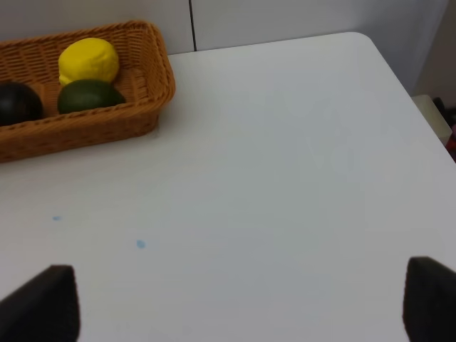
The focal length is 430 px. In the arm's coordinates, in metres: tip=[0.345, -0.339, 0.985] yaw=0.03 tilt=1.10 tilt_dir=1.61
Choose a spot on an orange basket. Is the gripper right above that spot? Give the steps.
Orange basket: pixel (143, 107)
Spot straight below the gripper: below the picture
Offset right in the picture ≈ -0.099 m
Offset up in the picture ≈ 0.306 m
Picture right, in the arm's axes = (cos(yaw), sin(yaw)) = (cos(0.03), sin(0.03)) = (1.000, 0.030)
Picture up, in the arm's axes = (-sin(yaw), cos(yaw)) = (-0.030, 1.000)
Move = offset right × picture right + offset up × picture up = -0.099 × (1.000, 0.030) + 0.306 × (-0.030, 1.000) = (-0.108, 0.303) m
New position = tip + move = (0.345, -0.339) + (-0.108, 0.303) = (0.237, -0.036) m
Length of the move = √((-0.108)² + 0.303²) = 0.322 m
Lined up (within 0.02 m)? 0.322 ≥ 0.02, so no
